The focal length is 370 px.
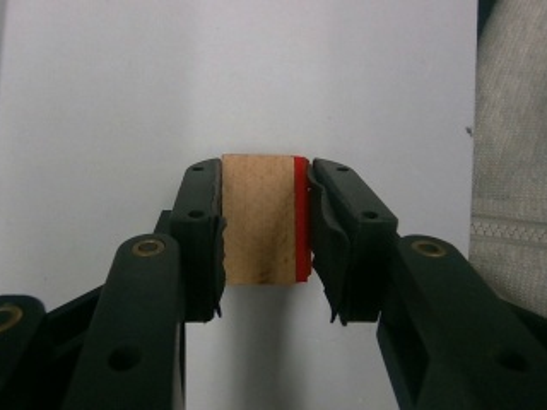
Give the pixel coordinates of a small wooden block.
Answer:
(260, 221)

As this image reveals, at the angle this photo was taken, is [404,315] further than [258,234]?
No

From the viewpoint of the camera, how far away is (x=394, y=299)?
0.255 ft

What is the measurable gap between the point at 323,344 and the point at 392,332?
1.86 inches

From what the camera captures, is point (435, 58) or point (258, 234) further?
point (435, 58)

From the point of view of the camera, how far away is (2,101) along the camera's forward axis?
10.7 cm

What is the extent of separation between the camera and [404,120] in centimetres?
12.8

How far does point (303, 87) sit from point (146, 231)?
0.225ft

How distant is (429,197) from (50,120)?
125 mm

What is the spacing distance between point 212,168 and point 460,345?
0.07m

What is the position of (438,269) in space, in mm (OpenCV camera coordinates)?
(30, 12, 71)

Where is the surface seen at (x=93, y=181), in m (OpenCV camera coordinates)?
(-0.056, -0.007, 0.110)

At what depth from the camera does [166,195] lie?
114 mm

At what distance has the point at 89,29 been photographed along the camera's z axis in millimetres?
112

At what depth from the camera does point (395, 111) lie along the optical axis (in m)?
0.13

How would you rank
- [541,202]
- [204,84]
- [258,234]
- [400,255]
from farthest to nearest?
[541,202]
[204,84]
[258,234]
[400,255]

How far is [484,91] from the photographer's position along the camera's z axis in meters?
0.18

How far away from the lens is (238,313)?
0.12 m
